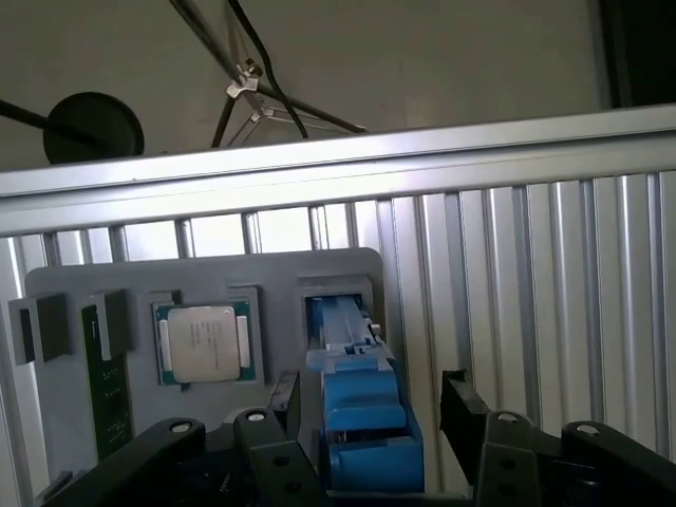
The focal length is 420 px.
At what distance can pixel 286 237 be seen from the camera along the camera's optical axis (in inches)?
9.71

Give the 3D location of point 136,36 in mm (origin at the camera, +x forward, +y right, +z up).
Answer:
(1038, -502, 560)

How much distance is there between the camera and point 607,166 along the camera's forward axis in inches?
9.69

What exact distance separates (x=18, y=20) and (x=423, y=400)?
1337 mm

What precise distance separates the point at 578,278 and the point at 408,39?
973mm

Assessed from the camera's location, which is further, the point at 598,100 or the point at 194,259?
the point at 598,100

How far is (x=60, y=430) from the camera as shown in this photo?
0.247m

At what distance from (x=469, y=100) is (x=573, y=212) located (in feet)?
2.981

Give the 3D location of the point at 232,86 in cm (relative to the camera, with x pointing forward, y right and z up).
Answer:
(70.6, -17.7, 29.4)

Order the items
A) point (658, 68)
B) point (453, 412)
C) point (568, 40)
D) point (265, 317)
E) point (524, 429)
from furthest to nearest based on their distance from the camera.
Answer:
point (568, 40)
point (658, 68)
point (265, 317)
point (453, 412)
point (524, 429)

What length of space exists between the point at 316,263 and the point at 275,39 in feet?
3.203

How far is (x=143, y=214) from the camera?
24.5 cm

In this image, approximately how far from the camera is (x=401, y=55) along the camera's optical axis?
1044 mm

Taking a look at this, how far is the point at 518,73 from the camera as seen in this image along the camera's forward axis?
1.051m

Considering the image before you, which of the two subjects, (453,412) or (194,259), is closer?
(453,412)

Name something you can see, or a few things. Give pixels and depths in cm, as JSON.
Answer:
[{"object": "green memory stick", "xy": [107, 396], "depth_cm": 22.6}, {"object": "small square silver chip", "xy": [203, 342], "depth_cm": 22.9}]

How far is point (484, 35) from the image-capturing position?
3.429 ft

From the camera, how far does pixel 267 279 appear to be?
0.788 ft
